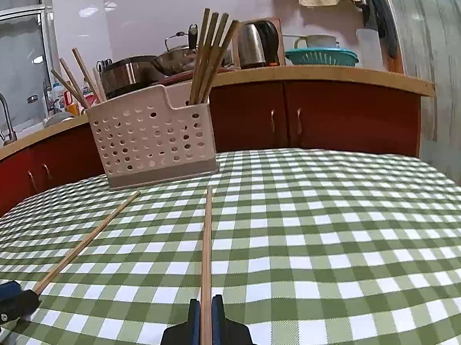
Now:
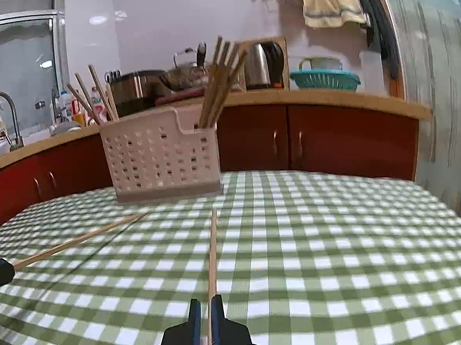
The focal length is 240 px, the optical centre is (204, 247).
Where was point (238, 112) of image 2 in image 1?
[233, 92]
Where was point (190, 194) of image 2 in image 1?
[184, 173]
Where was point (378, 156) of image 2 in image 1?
[380, 133]
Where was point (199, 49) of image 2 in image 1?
[190, 31]
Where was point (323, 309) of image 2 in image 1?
[334, 290]
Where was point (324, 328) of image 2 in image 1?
[336, 312]
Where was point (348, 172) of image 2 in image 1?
[350, 149]
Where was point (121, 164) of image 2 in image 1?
[110, 146]
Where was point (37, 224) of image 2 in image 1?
[29, 216]
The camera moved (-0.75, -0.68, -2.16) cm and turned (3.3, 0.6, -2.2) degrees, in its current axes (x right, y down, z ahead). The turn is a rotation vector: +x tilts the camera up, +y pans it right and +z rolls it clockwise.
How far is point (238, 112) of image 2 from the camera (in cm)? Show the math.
In image 1: (233, 92)
Lens distortion: too large to triangulate
Depth by eye ≈ 62.0 cm
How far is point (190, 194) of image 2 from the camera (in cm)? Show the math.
In image 1: (184, 173)
Lens distortion: small
With the camera's turn undone = (184, 173) rotated by (-3.3, -0.6, 2.2) degrees = (184, 187)
Parallax in y = 187 - 194 = -7 px, too small to triangulate
Depth by eye ≈ 36.9 cm
